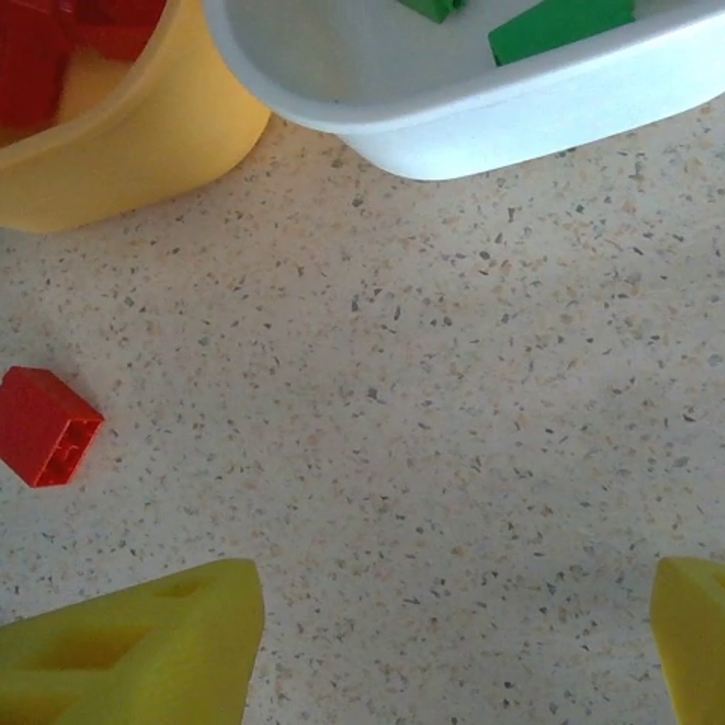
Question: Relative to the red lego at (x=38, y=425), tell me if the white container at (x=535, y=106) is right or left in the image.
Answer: right

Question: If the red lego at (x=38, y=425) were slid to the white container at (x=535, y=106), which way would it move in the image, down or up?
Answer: up

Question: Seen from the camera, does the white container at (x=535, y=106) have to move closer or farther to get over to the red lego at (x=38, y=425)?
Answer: farther

